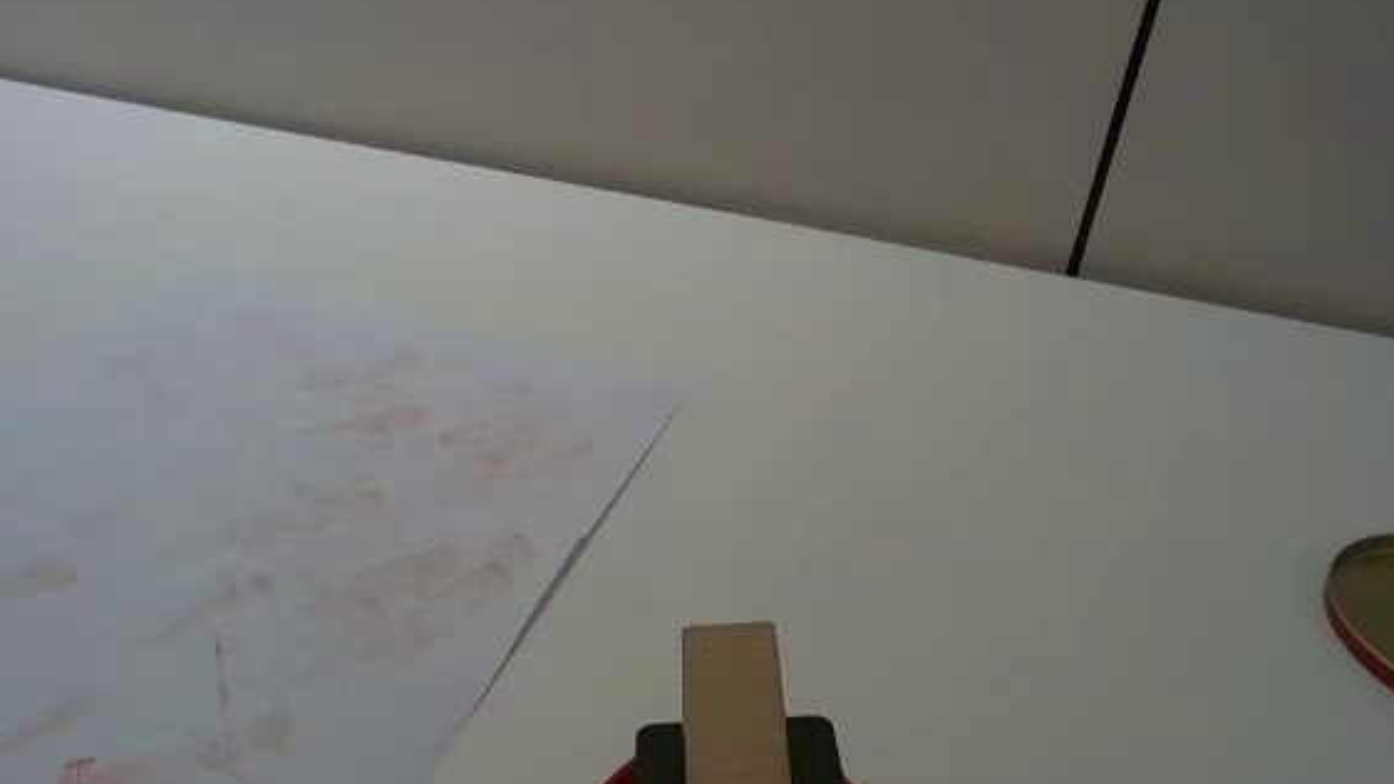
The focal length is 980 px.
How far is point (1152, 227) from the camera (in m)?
0.38
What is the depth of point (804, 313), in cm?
36.7
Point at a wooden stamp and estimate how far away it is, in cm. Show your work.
Pixel: (735, 760)
Endpoints: (685, 778), (789, 774)
Apparent size = sqrt((789 - 685)^2 + (778 - 774)^2) = 104 px
Actual size ≈ 1.7 cm
Distance from the camera = focal length * actual size / apparent size = 980 * 1.7 / 104 = 16.0 cm
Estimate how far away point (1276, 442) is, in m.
0.32
